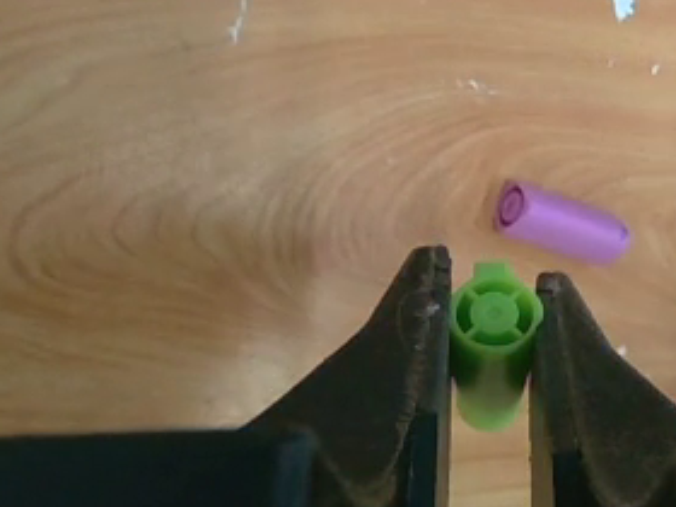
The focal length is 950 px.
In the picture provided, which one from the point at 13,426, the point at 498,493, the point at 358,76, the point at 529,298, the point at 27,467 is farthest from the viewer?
the point at 498,493

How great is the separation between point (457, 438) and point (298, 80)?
0.08 m

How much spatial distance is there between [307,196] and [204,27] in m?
0.04

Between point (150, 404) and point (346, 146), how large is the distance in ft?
0.20

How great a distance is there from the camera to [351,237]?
0.19 m

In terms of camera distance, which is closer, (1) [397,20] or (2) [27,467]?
(2) [27,467]

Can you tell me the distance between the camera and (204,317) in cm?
18.1

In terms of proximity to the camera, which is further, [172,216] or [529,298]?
[172,216]

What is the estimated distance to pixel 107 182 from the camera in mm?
171

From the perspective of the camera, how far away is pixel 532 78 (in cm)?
20.7

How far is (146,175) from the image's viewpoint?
17.4 centimetres

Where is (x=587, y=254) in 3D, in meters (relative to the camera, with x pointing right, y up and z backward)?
(0.057, 0.000, -0.209)

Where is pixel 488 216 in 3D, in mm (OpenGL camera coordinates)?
(33, 8, -205)

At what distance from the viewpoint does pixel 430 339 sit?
0.358 feet

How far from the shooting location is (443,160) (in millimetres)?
199

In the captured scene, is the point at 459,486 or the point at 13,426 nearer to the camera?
the point at 13,426

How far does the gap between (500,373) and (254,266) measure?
0.07 metres

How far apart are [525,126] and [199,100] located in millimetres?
74

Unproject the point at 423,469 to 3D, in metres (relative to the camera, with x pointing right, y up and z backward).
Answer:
(0.008, -0.019, -0.086)

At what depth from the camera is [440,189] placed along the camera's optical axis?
0.20 metres

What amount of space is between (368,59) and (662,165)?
85 mm

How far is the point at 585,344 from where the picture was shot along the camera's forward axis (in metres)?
0.11

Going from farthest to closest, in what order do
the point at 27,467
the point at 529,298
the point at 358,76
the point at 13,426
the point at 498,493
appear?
the point at 498,493, the point at 358,76, the point at 13,426, the point at 529,298, the point at 27,467
